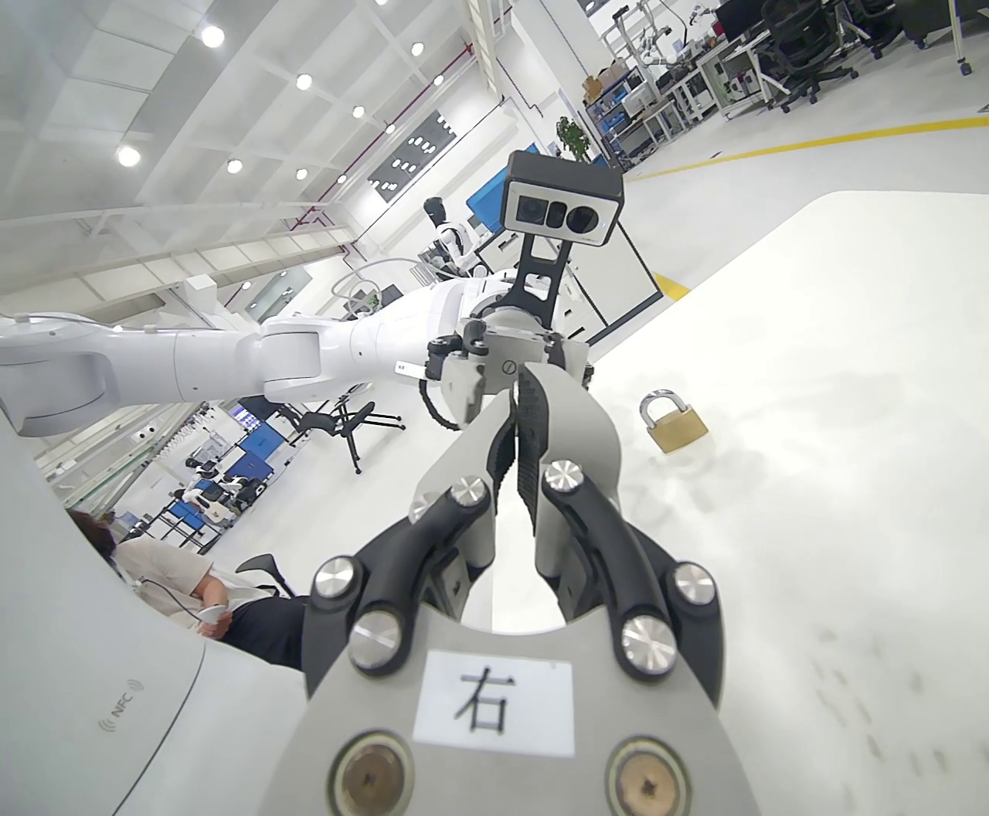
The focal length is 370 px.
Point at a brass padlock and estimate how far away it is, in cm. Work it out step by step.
Location: (673, 421)
Edge pixels: (649, 433), (689, 406)
Size in the image = sqrt((689 - 649)**2 + (433 - 406)**2) = 48 px
Actual size ~ 4.2 cm
Depth = focal length * actual size / size in the image = 370 * 4.2 / 48 = 32.4 cm
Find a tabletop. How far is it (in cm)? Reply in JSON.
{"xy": [811, 465], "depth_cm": 24.0}
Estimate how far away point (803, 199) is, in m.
1.852
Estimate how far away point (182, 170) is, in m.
3.759
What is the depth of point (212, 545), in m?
4.233
